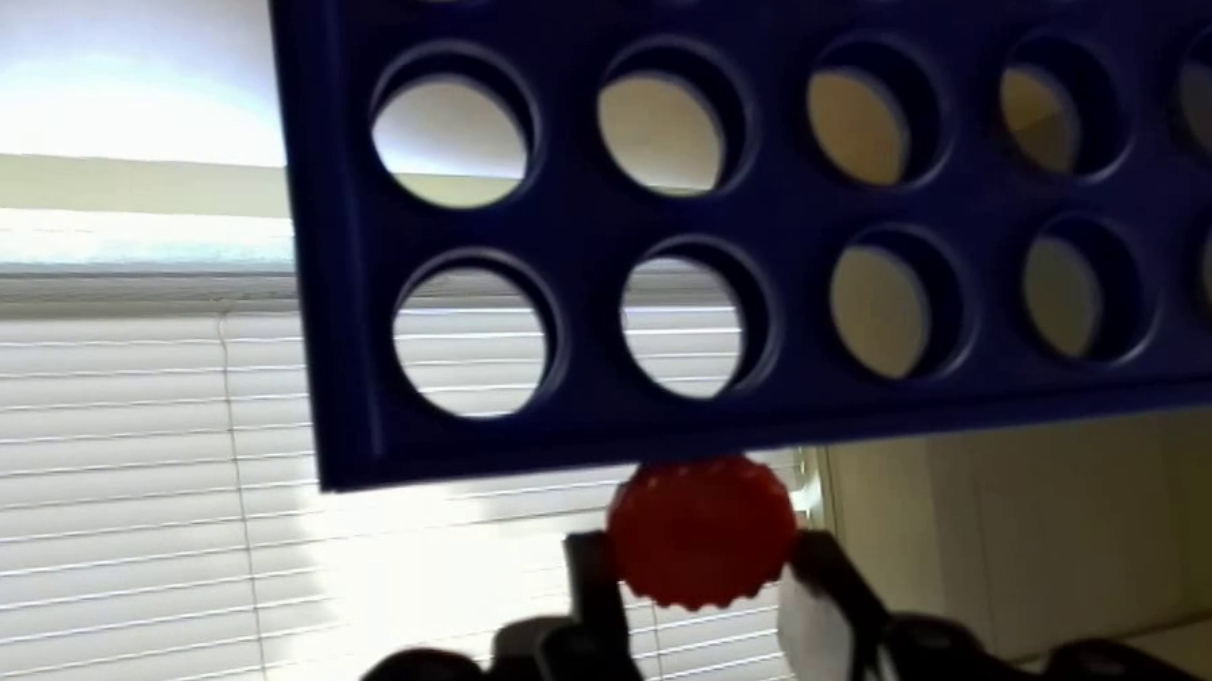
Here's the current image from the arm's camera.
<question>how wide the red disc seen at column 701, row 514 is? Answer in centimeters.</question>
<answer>3.0</answer>
